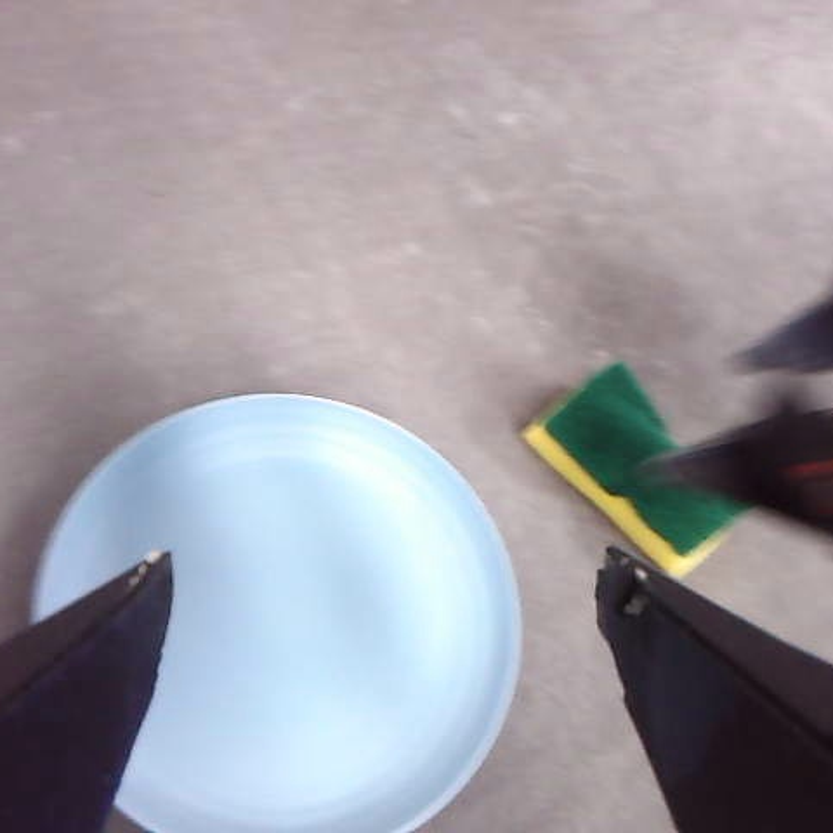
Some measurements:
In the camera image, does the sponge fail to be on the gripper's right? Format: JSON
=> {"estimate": "no"}
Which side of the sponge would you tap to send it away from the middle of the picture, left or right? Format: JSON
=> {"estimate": "left"}
